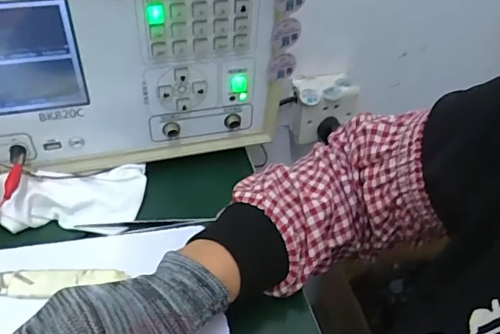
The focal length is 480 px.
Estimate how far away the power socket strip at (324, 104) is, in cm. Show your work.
Opposite edges: (312, 75), (312, 142)
Actual size ~ 9.6 cm
Size in pixels = 142 - 75 = 67 px
Distance from the camera = focal length * actual size / size in pixels = 480 * 9.6 / 67 = 68.8 cm
